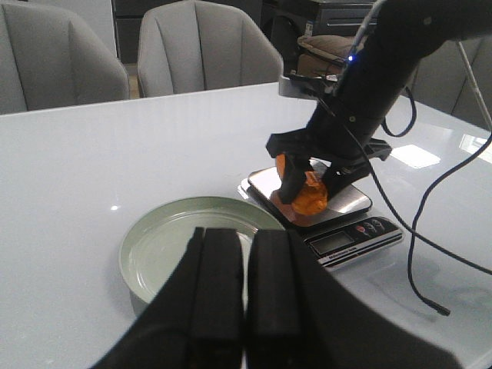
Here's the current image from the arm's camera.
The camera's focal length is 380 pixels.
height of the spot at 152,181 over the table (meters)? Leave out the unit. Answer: 0.000
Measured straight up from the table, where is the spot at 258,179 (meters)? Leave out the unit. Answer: 0.042
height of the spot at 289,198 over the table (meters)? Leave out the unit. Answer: 0.073
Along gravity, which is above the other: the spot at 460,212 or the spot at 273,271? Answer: spot at 273,271
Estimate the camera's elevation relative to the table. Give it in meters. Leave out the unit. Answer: 0.335
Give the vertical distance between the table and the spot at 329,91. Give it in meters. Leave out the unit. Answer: 0.205
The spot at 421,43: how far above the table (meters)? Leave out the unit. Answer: 0.270
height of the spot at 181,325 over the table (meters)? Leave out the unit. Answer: 0.273
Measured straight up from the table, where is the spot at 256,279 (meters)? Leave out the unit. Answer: 0.266
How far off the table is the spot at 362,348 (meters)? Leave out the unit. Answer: 0.279
